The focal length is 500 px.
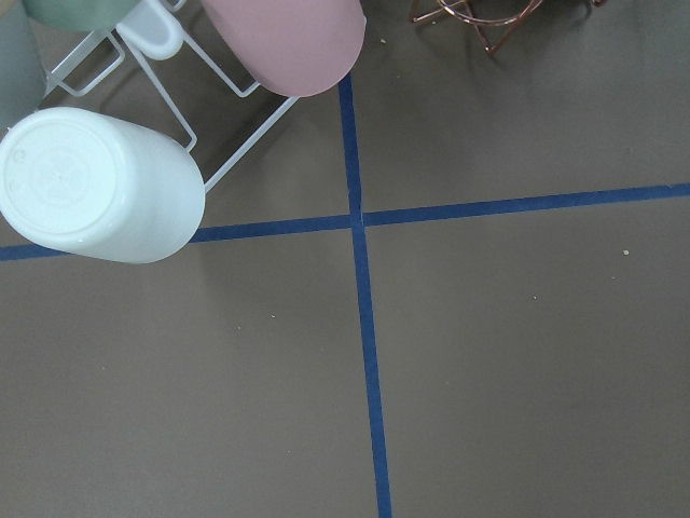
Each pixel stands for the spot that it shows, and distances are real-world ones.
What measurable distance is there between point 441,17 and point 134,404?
0.363 meters

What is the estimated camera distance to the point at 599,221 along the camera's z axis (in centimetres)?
37.7

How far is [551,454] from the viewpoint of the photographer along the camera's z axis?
380 millimetres

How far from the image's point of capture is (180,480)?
0.371 metres

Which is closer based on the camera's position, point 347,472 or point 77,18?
point 77,18

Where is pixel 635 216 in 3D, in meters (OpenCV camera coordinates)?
(0.219, -0.034, 0.378)

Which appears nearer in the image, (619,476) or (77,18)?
(77,18)

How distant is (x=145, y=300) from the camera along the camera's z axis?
36.7cm

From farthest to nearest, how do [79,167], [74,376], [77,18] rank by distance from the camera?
[74,376] > [77,18] > [79,167]

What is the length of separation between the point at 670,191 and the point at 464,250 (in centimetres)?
16.4

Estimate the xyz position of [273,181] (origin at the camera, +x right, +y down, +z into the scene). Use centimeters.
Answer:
(-5.3, -5.9, 36.9)

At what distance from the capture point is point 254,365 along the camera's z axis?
371mm

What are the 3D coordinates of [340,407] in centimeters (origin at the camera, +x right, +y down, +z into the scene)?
(-0.4, 10.8, 37.4)

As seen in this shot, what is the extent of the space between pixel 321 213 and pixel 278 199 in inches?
1.31

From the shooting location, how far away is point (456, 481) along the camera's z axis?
0.378m

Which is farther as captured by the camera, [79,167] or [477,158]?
[477,158]

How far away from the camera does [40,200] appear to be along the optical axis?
20.5cm

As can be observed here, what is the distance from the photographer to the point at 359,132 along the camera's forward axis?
0.370m

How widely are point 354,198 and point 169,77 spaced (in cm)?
15.9

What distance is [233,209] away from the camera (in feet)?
1.207

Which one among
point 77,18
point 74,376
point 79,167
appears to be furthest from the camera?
point 74,376

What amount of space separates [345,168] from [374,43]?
0.094 metres

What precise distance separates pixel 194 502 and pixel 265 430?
0.247ft
